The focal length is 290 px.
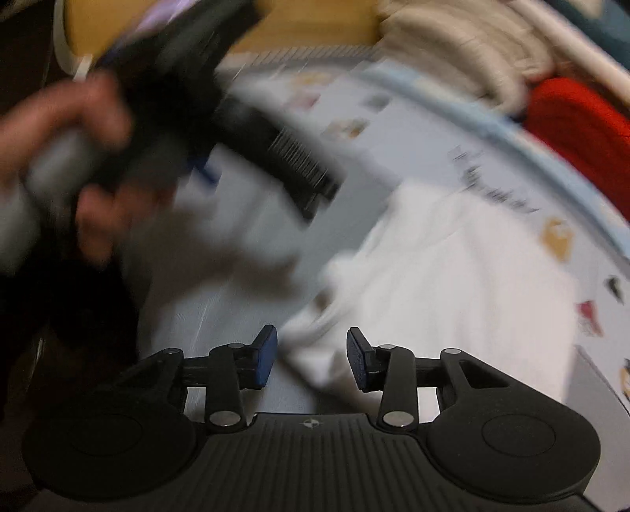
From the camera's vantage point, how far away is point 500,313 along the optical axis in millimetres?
200

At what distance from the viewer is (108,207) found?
0.119 metres

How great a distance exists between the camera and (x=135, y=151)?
115 mm

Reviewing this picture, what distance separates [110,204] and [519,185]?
0.593 meters

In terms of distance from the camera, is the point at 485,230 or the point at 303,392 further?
the point at 485,230

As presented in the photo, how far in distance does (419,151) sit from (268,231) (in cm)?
30.9

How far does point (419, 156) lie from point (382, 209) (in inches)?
6.71

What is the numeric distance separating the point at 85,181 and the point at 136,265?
157mm

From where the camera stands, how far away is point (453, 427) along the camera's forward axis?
1.99 inches

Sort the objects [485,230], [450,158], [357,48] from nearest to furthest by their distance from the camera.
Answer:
1. [485,230]
2. [450,158]
3. [357,48]

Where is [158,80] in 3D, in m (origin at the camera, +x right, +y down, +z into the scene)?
(-0.068, -0.082, 0.100)

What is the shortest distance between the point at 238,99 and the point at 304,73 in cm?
63.5

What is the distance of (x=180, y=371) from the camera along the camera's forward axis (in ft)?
0.264

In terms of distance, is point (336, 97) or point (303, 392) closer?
point (303, 392)

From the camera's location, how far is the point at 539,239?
34.9 cm

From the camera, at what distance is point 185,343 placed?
0.209 metres

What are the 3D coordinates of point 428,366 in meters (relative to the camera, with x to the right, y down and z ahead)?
(0.039, 0.034, 0.089)

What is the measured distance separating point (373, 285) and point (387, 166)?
0.241 m

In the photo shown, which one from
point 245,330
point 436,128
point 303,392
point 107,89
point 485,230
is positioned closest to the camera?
point 107,89

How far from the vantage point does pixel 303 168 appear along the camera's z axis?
0.505ft

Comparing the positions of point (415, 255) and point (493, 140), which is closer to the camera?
point (415, 255)

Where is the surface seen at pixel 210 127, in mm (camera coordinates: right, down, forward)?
(-51, -69, 132)

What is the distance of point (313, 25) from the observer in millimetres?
709
